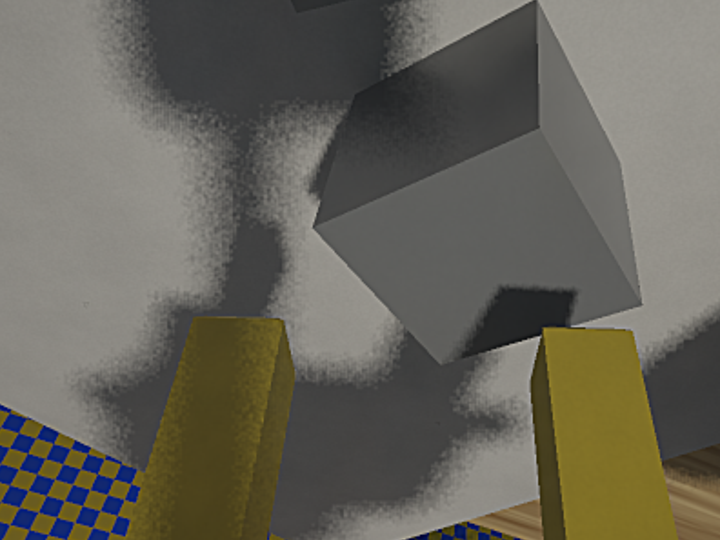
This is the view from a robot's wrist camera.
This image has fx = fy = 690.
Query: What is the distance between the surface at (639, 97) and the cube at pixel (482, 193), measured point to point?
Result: 2.1 inches.
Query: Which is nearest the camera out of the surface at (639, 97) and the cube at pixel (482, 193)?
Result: The cube at pixel (482, 193).
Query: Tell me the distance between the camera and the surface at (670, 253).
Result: 6.4 inches.
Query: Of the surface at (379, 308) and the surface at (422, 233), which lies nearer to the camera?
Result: The surface at (422, 233).
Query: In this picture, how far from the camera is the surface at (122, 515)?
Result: 22.2 inches.
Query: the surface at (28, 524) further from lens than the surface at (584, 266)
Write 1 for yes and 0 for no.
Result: 1
